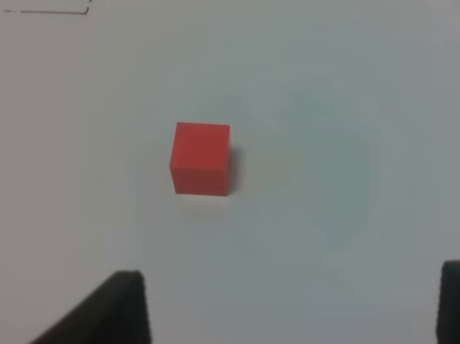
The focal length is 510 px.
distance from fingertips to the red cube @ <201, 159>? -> Straight-line range from the fingertips to the red cube @ <201, 159>: 26.4 cm.
